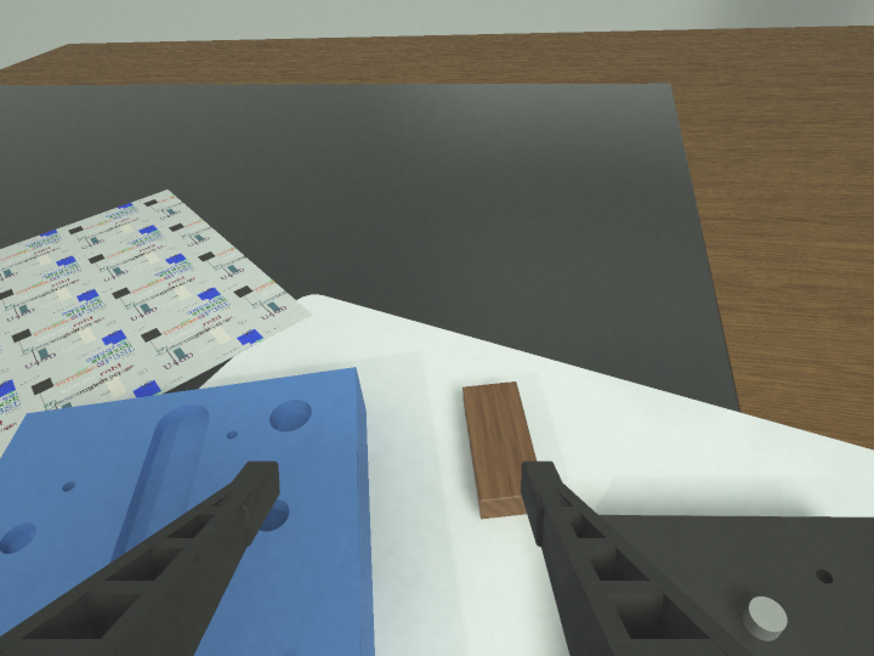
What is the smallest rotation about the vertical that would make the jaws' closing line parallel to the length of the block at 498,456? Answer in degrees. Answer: 86°.
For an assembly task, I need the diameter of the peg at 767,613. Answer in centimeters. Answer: 1.2 cm.
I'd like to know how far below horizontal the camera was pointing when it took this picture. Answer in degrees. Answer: 40°.
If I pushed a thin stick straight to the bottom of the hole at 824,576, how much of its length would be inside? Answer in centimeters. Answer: 0.3 cm.
